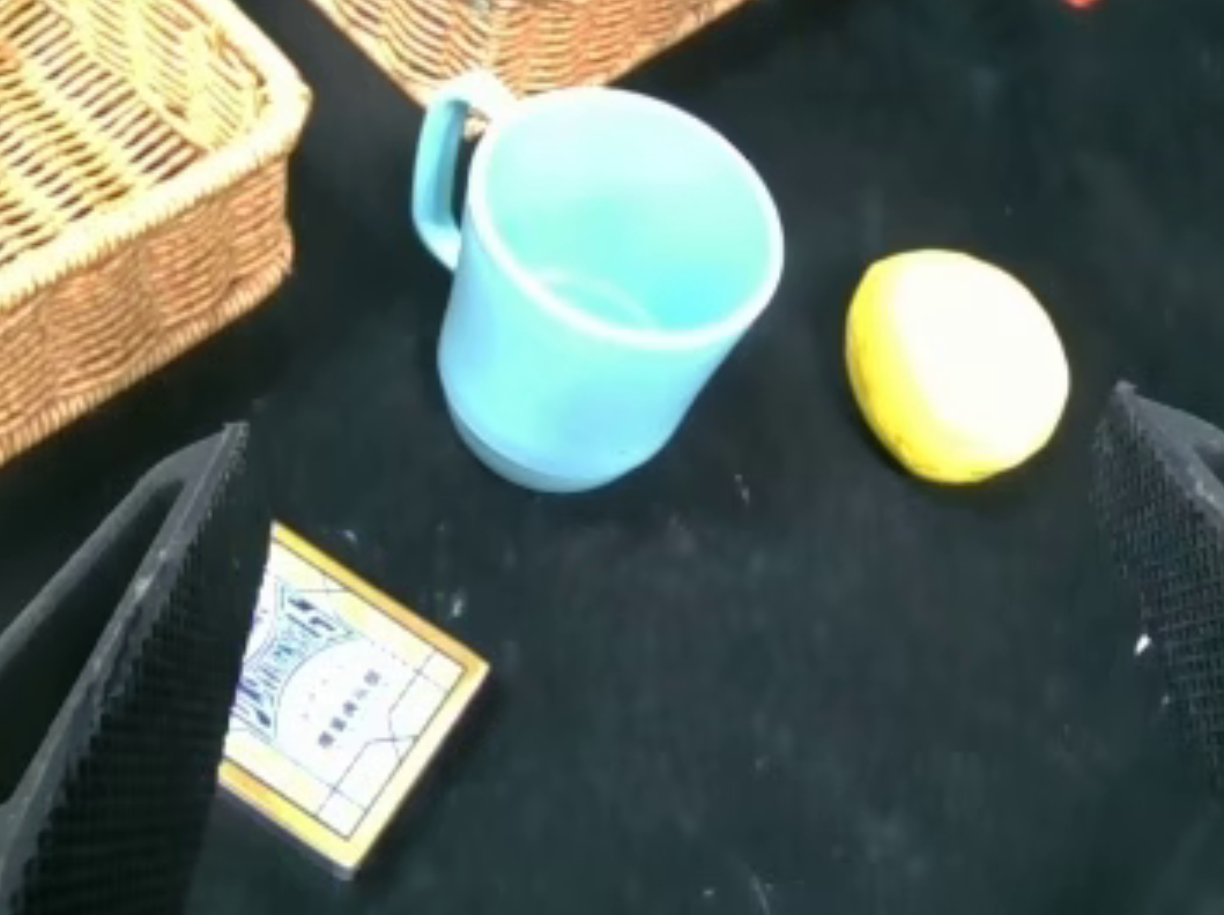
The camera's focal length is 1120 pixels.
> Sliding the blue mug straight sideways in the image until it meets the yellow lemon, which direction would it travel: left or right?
right
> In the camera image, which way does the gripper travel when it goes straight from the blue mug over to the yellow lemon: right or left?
right
